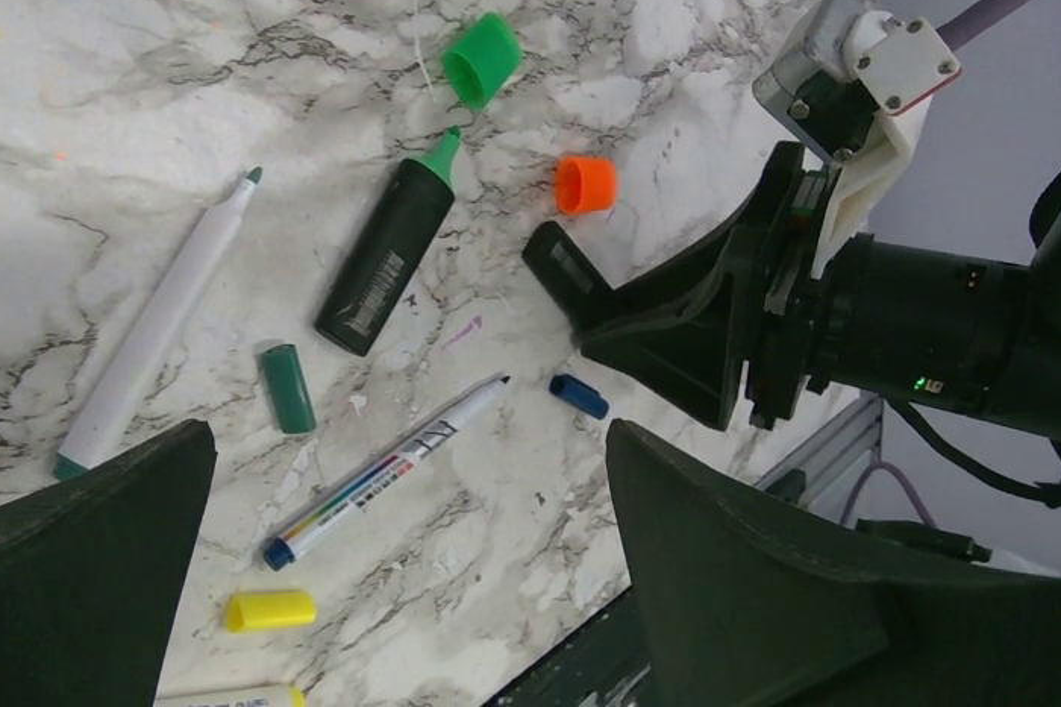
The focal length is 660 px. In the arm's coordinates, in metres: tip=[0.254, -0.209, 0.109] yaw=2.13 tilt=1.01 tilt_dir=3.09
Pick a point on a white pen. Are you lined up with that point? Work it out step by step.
White pen: at (91, 445)
Spot straight below the gripper: (220, 385)
Offset right in the image ≈ -0.043 m
Offset up in the image ≈ -0.012 m
Image right, in the arm's axes = (cos(yaw), sin(yaw)) = (cos(2.13), sin(2.13)) = (-0.531, 0.848)
Image up, in the arm's axes = (-sin(yaw), cos(yaw)) = (-0.848, -0.531)
Move = offset right × image right + offset up × image up = -0.043 × (-0.531, 0.848) + (-0.012) × (-0.848, -0.531) = (0.033, -0.030) m
Target = tip + move = (0.254, -0.209) + (0.033, -0.030) = (0.287, -0.239) m
Distance to move = √(0.033² + (-0.030)²) = 0.045 m
Lined up (within 0.02 m)? 0.045 ≥ 0.02, so no
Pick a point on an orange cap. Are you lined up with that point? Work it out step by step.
Orange cap: at (587, 175)
Spot straight below the gripper: (220, 385)
Offset right in the image ≈ 0.176 m
Offset up in the image ≈ 0.086 m
Image right, in the arm's axes = (cos(yaw), sin(yaw)) = (cos(2.13), sin(2.13)) = (-0.531, 0.848)
Image up, in the arm's axes = (-sin(yaw), cos(yaw)) = (-0.848, -0.531)
Move = offset right × image right + offset up × image up = 0.176 × (-0.531, 0.848) + 0.086 × (-0.848, -0.531) = (-0.166, 0.104) m
Target = tip + move = (0.254, -0.209) + (-0.166, 0.104) = (0.088, -0.105) m
Distance to move = √((-0.166)² + 0.104²) = 0.196 m
Lined up (within 0.02 m)? 0.196 ≥ 0.02, so no
